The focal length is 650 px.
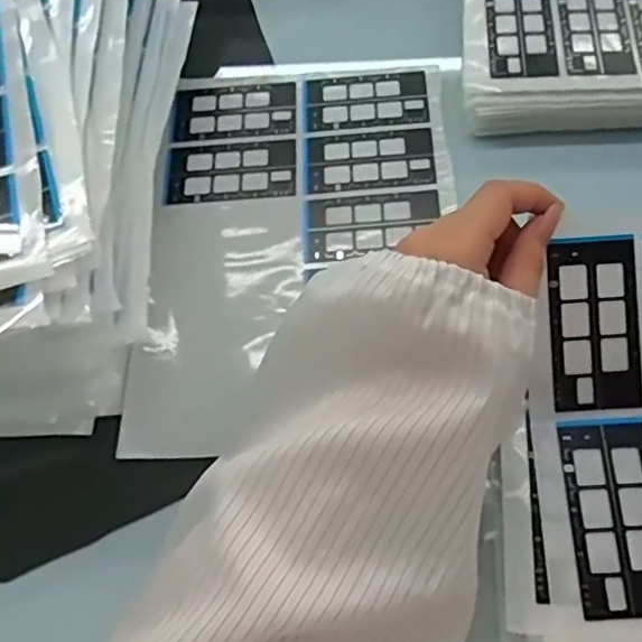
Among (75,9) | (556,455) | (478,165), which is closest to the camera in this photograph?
(556,455)

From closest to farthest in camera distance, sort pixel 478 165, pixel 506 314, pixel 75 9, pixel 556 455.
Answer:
pixel 506 314
pixel 556 455
pixel 75 9
pixel 478 165

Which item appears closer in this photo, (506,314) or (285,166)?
(506,314)

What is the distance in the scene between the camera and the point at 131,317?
368mm

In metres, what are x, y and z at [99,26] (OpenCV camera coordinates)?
(-0.126, -0.169, 0.376)

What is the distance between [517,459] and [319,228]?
0.192m

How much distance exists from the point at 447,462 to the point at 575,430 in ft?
0.291

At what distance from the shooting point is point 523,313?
0.942 feet

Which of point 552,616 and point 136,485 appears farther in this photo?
point 136,485

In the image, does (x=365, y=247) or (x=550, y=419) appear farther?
(x=365, y=247)

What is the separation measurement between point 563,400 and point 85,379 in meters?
0.245

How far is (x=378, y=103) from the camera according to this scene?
0.452 m

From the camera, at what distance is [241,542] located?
299 mm

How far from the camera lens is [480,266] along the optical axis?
283 millimetres

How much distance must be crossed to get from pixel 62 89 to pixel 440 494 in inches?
10.92

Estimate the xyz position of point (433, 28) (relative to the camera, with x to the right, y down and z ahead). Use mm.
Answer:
(101, -266, 560)

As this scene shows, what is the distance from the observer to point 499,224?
289 mm

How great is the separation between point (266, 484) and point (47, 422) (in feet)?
0.468

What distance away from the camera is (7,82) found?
13.70 inches

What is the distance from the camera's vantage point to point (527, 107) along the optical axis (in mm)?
406

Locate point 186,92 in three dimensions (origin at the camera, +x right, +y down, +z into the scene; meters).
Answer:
(-0.098, -0.169, 0.482)

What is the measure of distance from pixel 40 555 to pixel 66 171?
20.8cm

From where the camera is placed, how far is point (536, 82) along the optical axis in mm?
397
